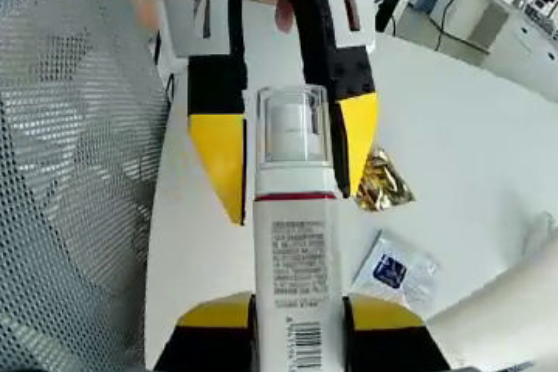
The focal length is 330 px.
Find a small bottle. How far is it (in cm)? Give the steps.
Pixel: (298, 276)
Endpoints: (256, 255), (336, 253)
Size in the image = sqrt((336 - 256)^2 + (255 - 253)^2) = 80 px
Real size: about 2.5 cm
Distance = focal length * real size / size in the image = 330 * 2.5 / 80 = 10.3 cm
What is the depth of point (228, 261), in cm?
19.5
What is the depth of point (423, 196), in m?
0.294
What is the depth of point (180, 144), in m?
0.245
